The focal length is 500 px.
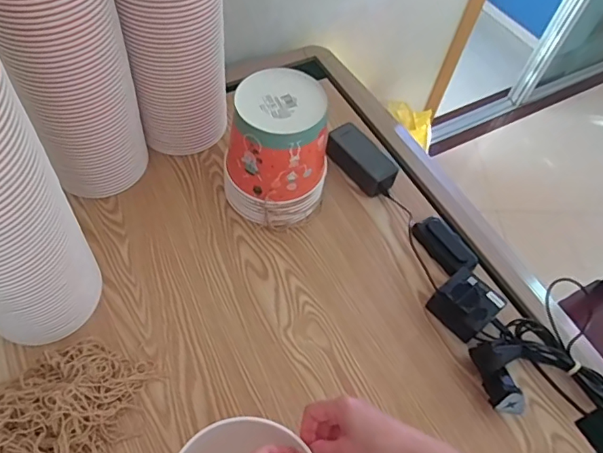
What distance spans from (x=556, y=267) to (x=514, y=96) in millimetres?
730

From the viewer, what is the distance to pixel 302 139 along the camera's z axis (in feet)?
2.220

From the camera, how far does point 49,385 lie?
0.589m

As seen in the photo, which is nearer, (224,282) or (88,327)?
(88,327)

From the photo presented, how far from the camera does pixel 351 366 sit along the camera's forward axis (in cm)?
69.9

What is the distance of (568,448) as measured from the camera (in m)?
0.674

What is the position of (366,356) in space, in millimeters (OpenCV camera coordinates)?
(88, 181, 708)

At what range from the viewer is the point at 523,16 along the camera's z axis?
91.71 inches

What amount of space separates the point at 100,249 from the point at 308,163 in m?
0.348

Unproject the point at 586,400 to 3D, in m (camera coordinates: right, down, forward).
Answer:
(0.370, 0.229, 0.696)

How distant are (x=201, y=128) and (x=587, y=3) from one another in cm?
189.2

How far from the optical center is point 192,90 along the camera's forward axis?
788mm

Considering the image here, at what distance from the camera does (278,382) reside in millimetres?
674

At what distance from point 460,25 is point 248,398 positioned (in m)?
1.208

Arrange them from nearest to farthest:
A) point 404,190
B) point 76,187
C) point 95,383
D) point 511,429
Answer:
1. point 95,383
2. point 511,429
3. point 76,187
4. point 404,190

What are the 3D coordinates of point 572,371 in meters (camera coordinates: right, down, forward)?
(0.361, 0.195, 0.712)

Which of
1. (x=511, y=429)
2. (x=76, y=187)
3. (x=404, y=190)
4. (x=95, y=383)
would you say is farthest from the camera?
(x=404, y=190)

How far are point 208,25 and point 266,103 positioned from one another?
6.06 inches

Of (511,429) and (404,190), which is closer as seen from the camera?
(511,429)

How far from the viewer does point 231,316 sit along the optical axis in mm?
715

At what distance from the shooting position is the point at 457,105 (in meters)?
2.219

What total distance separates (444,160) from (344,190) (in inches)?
50.08

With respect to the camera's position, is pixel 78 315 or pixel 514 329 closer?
pixel 78 315
